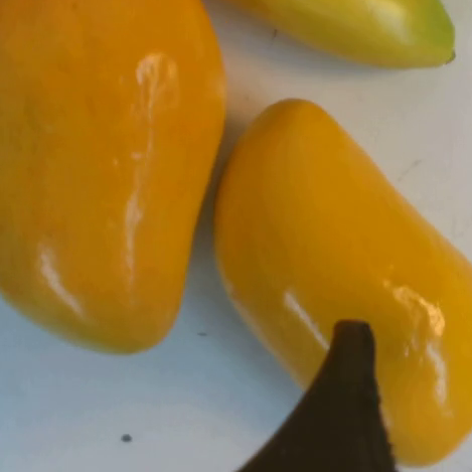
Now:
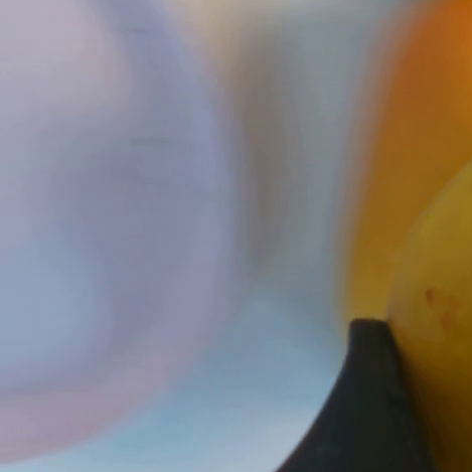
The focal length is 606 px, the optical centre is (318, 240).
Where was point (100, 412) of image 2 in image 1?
out of view
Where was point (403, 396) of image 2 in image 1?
on the gripper
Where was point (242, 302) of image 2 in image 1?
out of view
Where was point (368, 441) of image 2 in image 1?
on the gripper
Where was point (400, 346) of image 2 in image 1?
on the gripper
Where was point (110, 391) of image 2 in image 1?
out of view
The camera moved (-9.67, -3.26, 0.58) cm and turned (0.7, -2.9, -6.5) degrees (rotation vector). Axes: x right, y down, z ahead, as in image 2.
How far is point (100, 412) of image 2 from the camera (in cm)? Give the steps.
Match in image 1: out of view, so can't triangulate
Depth ≈ 19.1 cm
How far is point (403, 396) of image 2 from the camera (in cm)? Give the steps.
Match in image 1: it moves with the camera, so can't triangulate
Depth ≈ 8.6 cm
